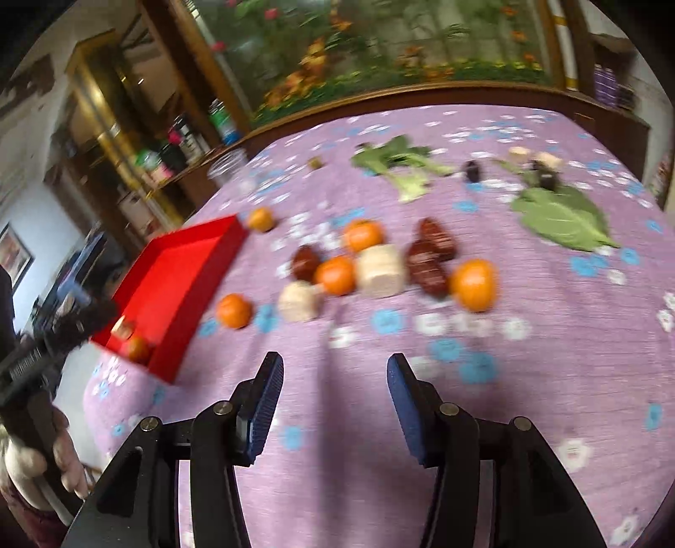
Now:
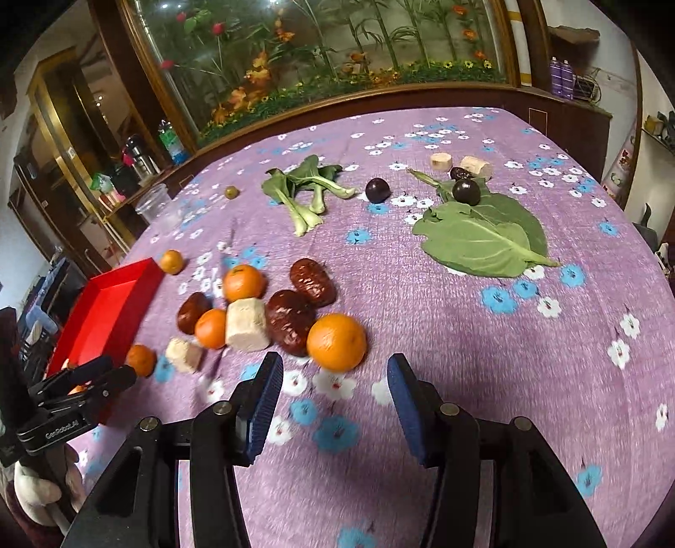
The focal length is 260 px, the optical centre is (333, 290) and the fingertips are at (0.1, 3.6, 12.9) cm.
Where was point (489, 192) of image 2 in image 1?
[561, 184]
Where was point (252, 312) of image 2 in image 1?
[393, 256]
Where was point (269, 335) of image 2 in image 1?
[405, 280]
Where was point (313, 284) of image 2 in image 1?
[444, 238]
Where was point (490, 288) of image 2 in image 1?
[575, 257]
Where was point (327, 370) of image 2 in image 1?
[465, 311]
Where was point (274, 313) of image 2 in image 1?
[419, 257]
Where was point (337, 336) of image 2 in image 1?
[487, 276]
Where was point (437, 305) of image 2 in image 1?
[541, 265]
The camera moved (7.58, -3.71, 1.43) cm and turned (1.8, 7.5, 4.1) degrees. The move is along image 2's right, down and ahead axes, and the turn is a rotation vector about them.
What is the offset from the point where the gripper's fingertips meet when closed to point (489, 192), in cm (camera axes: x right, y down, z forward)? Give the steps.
Same point in image 1: (561, 184)
Lens distortion: too large to triangulate
Depth: about 21.8 cm
Right of the camera: about 16.1 cm
Down from the camera: about -10.2 cm
Offset = (right, down, depth) - fingertips = (16.1, -10.2, 21.8) - (0.1, 3.6, 12.9) = (16.0, -13.8, 8.9) cm
Between the fingers? no
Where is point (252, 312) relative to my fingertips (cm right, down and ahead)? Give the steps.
Same point in image 1: (393, 256)
Lens distortion: small
With the camera's turn undone = (393, 256) rotated by (-1.8, -7.5, -4.1) degrees = (356, 262)
Parallax in x = 356 - 252 = 104 px
Pixels from centre = 356 - 333 = 23 px
Depth = (focal length * move right - pixels from centre * move ahead) / parallax = (260 * 7.58 - 23 * 1.43) / 104 = (1970.8 - 32.89) / 104 = 1937.91 / 104 = 18.6 cm
Right of the camera: about -6.1 cm
Down from the camera: about 1.6 cm
Offset = (right, down, depth) - fingertips = (-6.1, 1.6, 18.6) - (0.1, 3.6, 12.9) = (-6.2, -2.0, 5.7) cm
Between the fingers? no
